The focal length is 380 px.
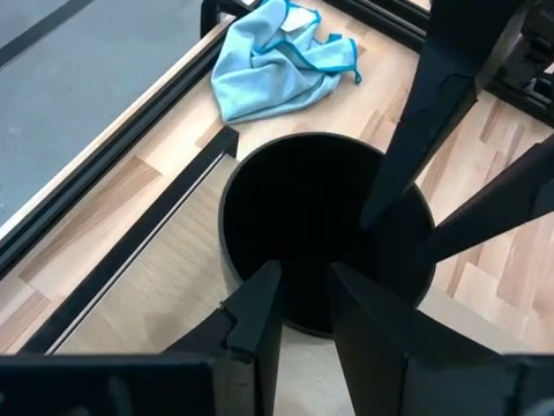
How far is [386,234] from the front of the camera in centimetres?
15.3

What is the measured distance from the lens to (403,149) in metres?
0.106

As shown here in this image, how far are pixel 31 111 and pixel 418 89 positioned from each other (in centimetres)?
157.2

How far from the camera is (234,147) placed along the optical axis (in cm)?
27.2

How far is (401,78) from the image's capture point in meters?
0.550

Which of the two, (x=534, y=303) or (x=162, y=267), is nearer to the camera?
(x=162, y=267)

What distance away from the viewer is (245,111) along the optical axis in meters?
0.469

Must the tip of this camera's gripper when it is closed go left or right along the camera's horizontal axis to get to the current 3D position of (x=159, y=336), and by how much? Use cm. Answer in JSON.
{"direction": "left", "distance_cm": 7.9}

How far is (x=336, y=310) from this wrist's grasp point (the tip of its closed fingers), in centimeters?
1.9

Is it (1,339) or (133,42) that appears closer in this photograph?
(1,339)

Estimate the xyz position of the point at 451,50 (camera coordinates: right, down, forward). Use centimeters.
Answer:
(4.4, -4.0, 9.4)

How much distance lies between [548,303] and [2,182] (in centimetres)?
145.2

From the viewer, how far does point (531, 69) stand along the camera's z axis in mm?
522

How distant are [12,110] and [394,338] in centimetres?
163.5

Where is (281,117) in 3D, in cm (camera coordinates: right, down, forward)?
(0.5, -11.8, 48.8)

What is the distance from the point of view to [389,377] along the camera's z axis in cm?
6.2

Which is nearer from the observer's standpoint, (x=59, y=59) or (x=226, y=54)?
(x=226, y=54)

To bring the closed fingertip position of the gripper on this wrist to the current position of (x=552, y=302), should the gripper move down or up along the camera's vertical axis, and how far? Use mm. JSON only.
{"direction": "down", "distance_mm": 91}

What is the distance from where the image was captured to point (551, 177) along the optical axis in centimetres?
8.9

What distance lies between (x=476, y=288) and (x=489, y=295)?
0.058 feet

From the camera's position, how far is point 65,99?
4.504ft

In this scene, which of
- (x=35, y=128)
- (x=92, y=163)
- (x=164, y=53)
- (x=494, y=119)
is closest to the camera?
(x=92, y=163)

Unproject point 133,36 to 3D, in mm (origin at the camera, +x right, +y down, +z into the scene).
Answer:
(-601, -716, 1551)

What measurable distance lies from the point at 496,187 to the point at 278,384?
17.7cm

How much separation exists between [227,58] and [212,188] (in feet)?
0.882

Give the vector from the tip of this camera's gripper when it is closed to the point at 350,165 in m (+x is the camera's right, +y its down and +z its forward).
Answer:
(0.021, -0.038, 0.045)

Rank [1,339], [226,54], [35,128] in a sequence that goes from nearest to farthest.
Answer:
[1,339] < [226,54] < [35,128]
